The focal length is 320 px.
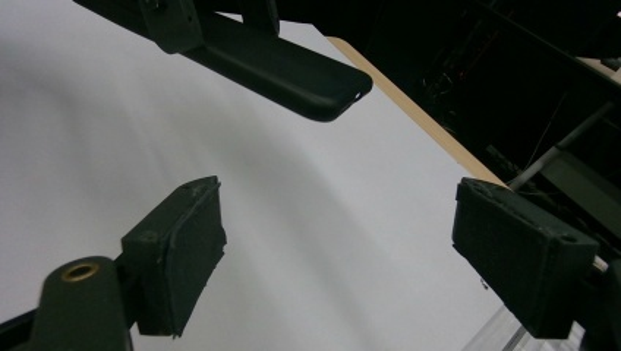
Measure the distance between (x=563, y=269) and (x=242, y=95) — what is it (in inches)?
14.20

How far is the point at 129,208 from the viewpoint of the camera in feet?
0.762

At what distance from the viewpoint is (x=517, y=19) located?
155.9 cm

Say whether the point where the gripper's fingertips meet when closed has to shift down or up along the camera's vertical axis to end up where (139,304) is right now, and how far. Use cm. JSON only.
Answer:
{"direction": "down", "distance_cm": 1.8}

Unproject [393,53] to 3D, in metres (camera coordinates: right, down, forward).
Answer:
(0.430, -0.627, 1.618)

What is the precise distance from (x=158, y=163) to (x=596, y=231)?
2165 mm

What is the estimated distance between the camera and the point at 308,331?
0.216 meters

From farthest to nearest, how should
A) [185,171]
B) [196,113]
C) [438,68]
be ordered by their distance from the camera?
[438,68], [196,113], [185,171]

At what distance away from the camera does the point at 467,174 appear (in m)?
0.437

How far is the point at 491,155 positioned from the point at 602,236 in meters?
0.665

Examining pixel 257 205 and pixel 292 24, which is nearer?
pixel 257 205

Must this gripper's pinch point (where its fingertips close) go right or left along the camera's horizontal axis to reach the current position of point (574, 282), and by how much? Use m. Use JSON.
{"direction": "right", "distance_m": 0.045}

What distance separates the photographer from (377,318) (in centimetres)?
23.9

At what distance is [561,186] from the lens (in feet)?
4.732

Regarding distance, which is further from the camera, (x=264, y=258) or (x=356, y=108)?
(x=356, y=108)

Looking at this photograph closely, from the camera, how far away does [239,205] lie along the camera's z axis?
26.8 centimetres

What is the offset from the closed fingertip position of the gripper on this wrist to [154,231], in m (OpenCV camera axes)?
(-0.041, 0.003, -0.048)

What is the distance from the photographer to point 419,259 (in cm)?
29.6

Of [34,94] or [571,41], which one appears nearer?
[34,94]

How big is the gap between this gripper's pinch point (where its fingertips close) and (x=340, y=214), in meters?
0.192

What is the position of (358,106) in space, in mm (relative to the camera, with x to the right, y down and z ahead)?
(71, -102, 462)

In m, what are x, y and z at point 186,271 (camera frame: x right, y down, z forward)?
(-0.028, 0.022, 0.071)

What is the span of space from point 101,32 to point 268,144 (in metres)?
0.243

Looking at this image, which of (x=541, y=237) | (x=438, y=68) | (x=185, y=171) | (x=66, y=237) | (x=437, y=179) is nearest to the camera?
(x=541, y=237)

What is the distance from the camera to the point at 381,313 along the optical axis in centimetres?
24.3

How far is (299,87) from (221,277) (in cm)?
14.7

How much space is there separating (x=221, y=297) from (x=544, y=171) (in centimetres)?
172.4
